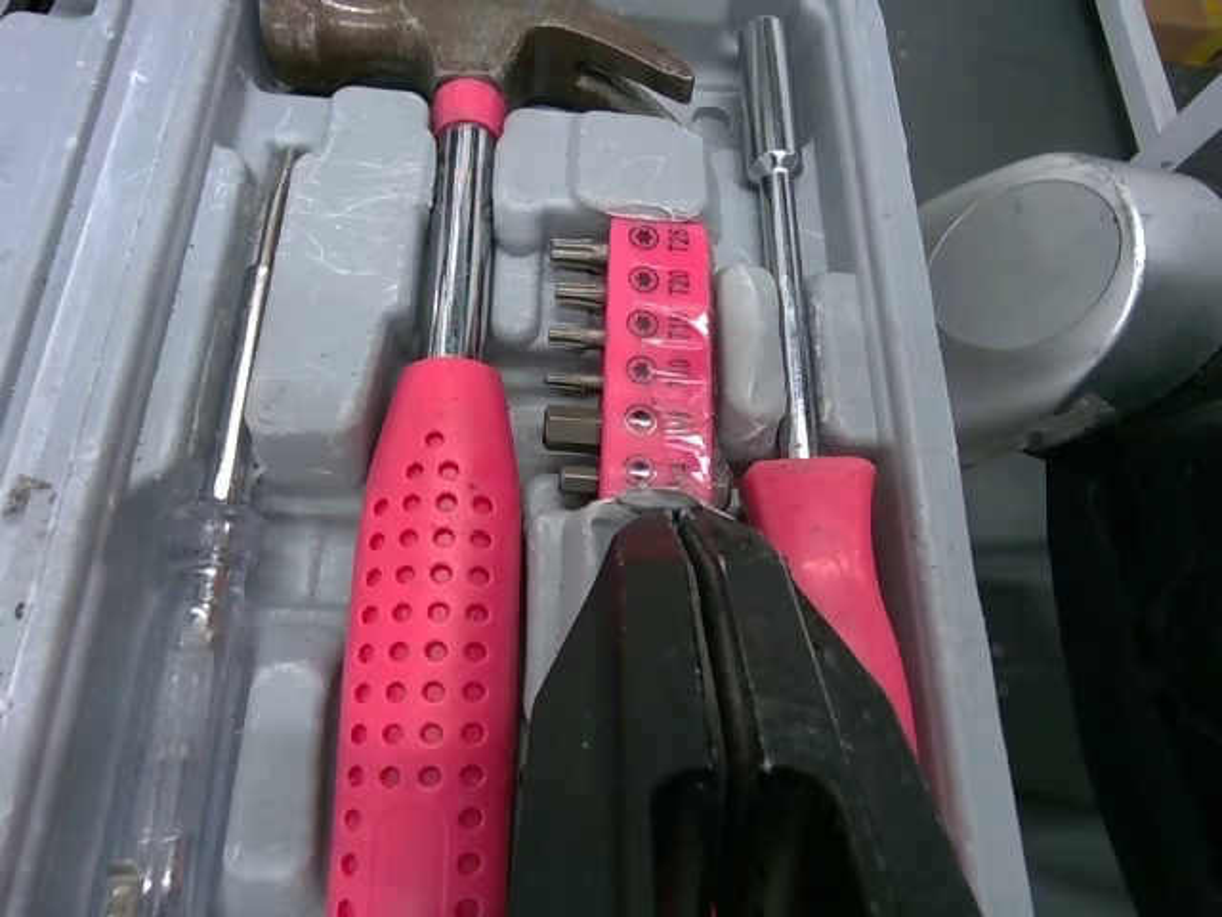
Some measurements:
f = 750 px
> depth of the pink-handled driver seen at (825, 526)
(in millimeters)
102 millimeters
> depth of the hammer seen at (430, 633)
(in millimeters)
90 millimeters
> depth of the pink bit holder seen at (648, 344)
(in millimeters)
109 millimeters
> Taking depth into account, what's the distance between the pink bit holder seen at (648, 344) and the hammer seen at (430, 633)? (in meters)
0.050 meters
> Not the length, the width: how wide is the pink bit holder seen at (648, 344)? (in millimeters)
16 millimeters
